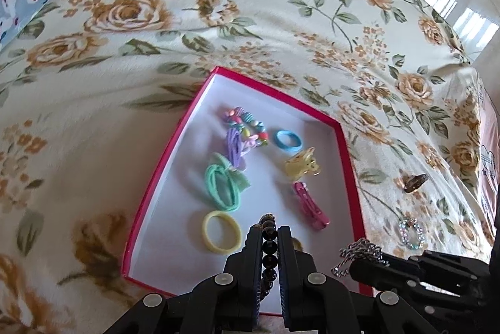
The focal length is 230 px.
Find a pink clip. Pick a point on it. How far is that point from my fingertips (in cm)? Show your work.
Where the fingertips would meet: pixel (269, 235), depth ≈ 13.1 cm
Pink clip: pixel (319, 220), depth ≈ 23.8 cm
Ahead = object depth − fingertip depth = 23.8 − 13.1 = 10.7 cm
Right of the fingertips ≈ 5.2 cm
Down from the fingertips ≈ 1.3 cm
Straight-line distance = √(ahead² + right² + down²) = √(10.7² + 5.2² + 1.3²) = 12.0 cm
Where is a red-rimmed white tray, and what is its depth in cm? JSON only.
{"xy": [165, 258], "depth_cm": 16.1}
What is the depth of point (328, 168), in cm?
31.5
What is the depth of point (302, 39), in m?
0.511
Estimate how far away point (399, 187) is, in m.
0.379
